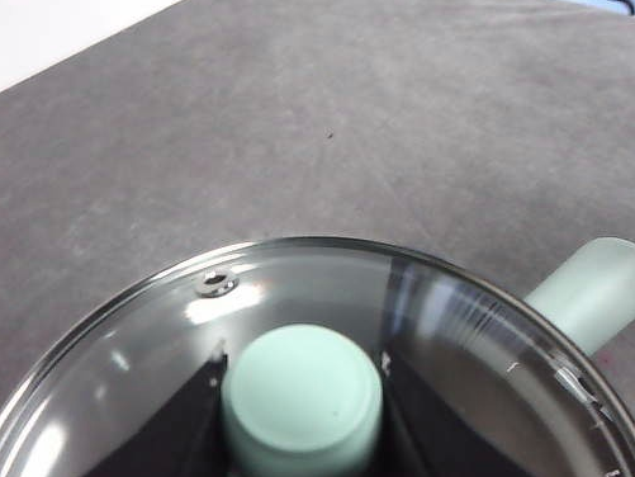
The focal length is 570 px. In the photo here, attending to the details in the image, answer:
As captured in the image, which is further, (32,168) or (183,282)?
(32,168)

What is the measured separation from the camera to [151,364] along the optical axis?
0.520 feet

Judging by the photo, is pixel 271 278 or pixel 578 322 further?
pixel 578 322

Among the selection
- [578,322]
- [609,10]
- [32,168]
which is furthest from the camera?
[609,10]

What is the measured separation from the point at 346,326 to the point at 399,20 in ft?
1.83

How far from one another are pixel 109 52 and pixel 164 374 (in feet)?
1.71

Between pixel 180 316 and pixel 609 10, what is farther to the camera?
pixel 609 10

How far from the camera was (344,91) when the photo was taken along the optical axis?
0.54 metres

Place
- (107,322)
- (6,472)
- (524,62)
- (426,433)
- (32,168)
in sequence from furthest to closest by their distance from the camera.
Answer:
(524,62), (32,168), (107,322), (6,472), (426,433)

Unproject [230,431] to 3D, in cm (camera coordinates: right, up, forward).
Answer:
(-1.5, -3.3, 9.7)

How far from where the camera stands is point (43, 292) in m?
0.36

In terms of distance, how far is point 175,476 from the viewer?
7.6cm

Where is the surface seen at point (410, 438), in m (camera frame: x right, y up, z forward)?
(0.013, -0.029, 0.084)

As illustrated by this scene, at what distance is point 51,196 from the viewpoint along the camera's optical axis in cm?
42.9

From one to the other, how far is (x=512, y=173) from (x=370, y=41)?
24.6cm

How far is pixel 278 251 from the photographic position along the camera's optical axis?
18.2cm

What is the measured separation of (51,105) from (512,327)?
484 millimetres

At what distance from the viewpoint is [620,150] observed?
477 millimetres

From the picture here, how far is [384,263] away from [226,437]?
0.311 feet

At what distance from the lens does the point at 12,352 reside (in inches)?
13.06

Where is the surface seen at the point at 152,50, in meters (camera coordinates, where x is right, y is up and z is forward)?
(-0.172, 0.197, 0.596)

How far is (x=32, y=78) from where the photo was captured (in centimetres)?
55.0

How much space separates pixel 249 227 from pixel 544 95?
1.029 feet
